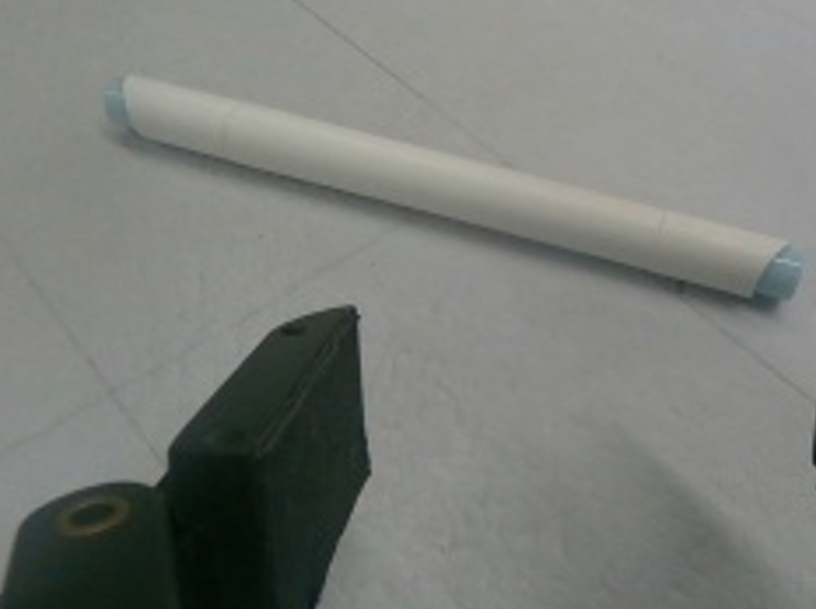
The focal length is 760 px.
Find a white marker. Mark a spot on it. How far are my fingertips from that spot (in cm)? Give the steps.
Where the fingertips would meet: at (584, 361), depth ~ 11.2 cm
White marker: at (453, 187), depth ~ 15.4 cm
Ahead = object depth - fingertip depth = 15.4 - 11.2 = 4.2 cm
Right of the fingertips ~ -2.3 cm
Down from the fingertips ~ -3.3 cm
Distance = sqrt(ahead**2 + right**2 + down**2) = sqrt(4.2**2 + (-2.3)**2 + (-3.3)**2) = 5.8 cm
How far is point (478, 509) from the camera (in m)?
0.123
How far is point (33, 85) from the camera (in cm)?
17.5
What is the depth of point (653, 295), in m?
0.153
